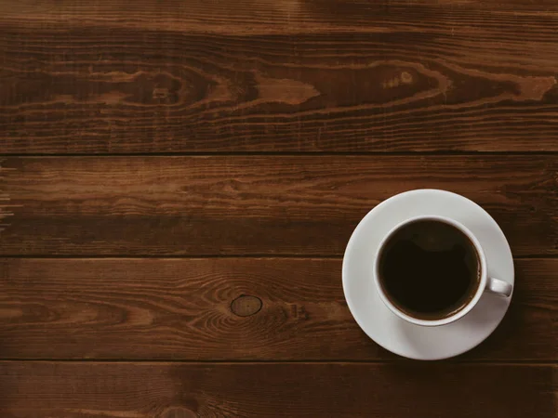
Input: I'm wondering whether the white coffee cup is less wide than 4.3 centimetres. (yes/no)
Output: No.
Input: Quick check: the white saucer wider than 7.8 centimetres? (yes/no)
Output: Yes.
Input: Let me know the depth of the white saucer. [cm] Reply in plain English.
Output: Estimated at 76.7 centimetres.
Input: From the camera, how far is the white coffee cup in cm? Reply in plain English.
Output: The white coffee cup sits about 73.1 centimetres away.
Input: I need the actual distance from the white coffee cup near (481, 286) to the white saucer near (399, 327), not the on-screen one. [cm] Reply in plain English.
Output: Straight line: 8.3 centimetres.
